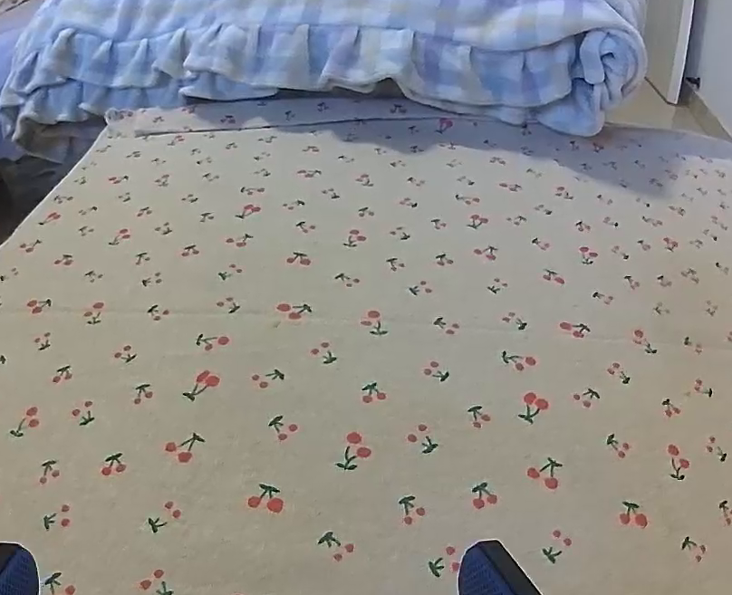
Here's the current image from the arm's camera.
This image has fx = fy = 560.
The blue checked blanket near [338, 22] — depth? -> ~44.0 centimetres
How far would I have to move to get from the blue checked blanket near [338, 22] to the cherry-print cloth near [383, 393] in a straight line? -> ~34.1 centimetres
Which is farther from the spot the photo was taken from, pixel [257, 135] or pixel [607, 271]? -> Pixel [257, 135]
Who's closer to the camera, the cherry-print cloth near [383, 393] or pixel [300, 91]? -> The cherry-print cloth near [383, 393]
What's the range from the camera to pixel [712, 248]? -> ~37.3 centimetres
